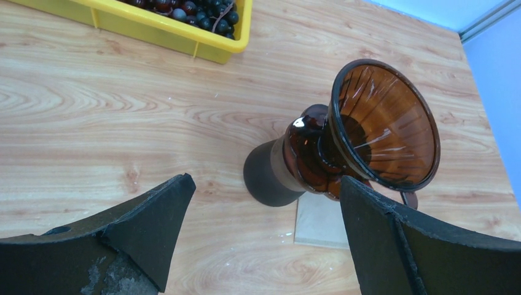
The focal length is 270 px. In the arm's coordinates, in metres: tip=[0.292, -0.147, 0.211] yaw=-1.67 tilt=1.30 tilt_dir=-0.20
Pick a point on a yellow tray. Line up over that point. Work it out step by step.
Yellow tray: at (109, 15)
Spot straight below the gripper: (202, 222)
Gap right in the image ≈ -0.143 m
Gap up in the image ≈ 0.228 m
Image right, in the arm's axes = (cos(yaw), sin(yaw)) = (cos(-1.67), sin(-1.67)) = (-0.099, -0.995)
Image up, in the arm's axes = (-sin(yaw), cos(yaw)) = (0.995, -0.099)
Move = gap right × image right + gap up × image up = -0.143 × (-0.099, -0.995) + 0.228 × (0.995, -0.099) = (0.241, 0.120) m
Target = tip + move = (0.292, -0.147) + (0.241, 0.120) = (0.533, -0.027) m
Distance to move = √(0.241² + 0.120²) = 0.269 m
Lined up before moving (within 0.02 m)? 0.269 ≥ 0.02, so no
